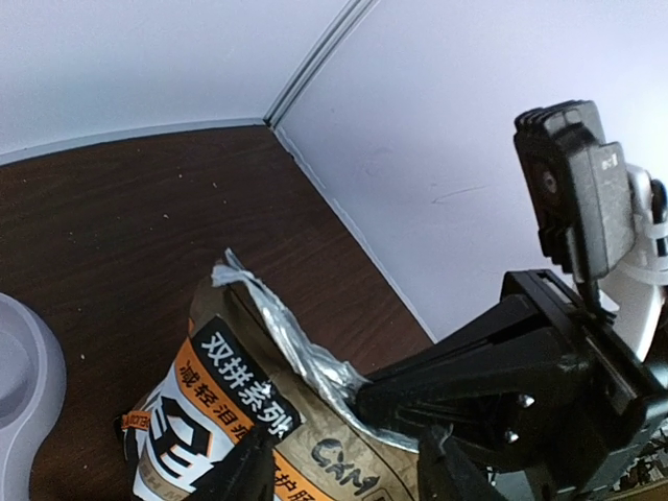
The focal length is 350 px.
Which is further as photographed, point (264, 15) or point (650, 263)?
point (264, 15)

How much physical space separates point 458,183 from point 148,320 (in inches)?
21.25

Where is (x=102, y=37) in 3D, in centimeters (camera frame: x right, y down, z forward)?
(-30.4, -28.3, 31.0)

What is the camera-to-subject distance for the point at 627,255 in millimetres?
87

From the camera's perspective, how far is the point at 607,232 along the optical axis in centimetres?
8.1

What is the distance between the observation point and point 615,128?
42.5 cm

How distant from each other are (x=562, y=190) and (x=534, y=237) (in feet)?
1.803

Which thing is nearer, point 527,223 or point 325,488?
point 325,488

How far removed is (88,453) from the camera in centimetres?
24.0

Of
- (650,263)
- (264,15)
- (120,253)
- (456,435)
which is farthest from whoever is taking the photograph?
(264,15)

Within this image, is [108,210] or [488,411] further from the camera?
[108,210]

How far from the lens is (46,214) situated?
12.77 inches

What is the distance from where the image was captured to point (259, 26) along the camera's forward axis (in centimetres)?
49.0

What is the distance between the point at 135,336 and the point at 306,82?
601 mm

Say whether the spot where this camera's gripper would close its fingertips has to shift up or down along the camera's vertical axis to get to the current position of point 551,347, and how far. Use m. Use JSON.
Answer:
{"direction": "up", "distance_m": 0.023}

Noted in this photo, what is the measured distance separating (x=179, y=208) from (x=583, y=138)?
0.493 m

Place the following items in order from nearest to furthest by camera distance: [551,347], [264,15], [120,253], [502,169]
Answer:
1. [551,347]
2. [120,253]
3. [264,15]
4. [502,169]

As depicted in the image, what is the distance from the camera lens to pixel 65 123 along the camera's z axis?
0.367 m

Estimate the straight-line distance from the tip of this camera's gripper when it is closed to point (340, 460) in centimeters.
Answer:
5.1

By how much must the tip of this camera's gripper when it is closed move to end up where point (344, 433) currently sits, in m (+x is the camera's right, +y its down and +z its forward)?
(0.000, 0.017, 0.039)

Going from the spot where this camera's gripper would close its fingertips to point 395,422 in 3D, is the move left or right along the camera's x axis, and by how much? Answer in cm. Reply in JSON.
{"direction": "right", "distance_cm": 1.9}

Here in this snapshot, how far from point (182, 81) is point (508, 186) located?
58.0 centimetres

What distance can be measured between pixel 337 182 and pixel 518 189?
1.201 feet

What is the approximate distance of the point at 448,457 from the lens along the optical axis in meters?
0.072

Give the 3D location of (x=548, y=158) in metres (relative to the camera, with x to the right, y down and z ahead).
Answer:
(0.060, -0.030, 0.088)

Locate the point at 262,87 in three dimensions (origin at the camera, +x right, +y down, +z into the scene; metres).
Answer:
(-0.164, -0.355, 0.646)

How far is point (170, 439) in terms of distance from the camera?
139mm
